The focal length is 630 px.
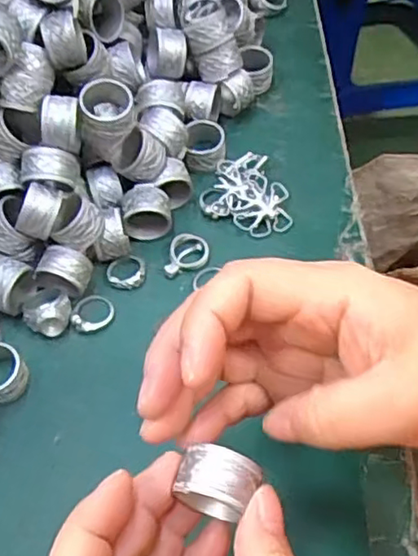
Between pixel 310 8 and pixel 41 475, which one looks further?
pixel 310 8

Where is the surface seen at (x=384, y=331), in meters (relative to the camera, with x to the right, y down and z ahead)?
(0.058, 0.018, 0.209)

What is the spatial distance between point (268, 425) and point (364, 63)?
1.32m

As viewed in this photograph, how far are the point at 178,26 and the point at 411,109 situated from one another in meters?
1.05

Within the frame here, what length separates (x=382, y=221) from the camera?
0.54 meters

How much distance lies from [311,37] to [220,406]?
0.31m

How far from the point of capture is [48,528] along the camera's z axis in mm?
284

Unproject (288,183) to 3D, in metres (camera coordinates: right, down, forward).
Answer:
(0.047, -0.056, 0.378)

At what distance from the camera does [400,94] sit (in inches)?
51.41

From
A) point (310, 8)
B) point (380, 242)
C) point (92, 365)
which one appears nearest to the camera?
point (92, 365)

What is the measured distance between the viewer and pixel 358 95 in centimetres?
129.4

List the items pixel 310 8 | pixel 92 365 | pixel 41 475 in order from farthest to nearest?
pixel 310 8
pixel 92 365
pixel 41 475

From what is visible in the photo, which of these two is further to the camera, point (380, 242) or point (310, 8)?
point (380, 242)

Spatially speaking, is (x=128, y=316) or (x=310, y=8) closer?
(x=128, y=316)

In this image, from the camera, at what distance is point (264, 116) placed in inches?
16.30

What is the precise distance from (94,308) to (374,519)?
0.576 feet

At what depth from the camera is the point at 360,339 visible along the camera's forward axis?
21.1 cm

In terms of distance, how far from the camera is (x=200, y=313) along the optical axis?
20.3 centimetres

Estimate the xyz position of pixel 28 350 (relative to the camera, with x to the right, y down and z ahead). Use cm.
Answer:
(-9.4, 3.8, 32.7)

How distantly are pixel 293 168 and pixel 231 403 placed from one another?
0.19 meters

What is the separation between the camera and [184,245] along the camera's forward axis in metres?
0.36

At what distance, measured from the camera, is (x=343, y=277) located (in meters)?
0.21

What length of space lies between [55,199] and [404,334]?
0.630 ft
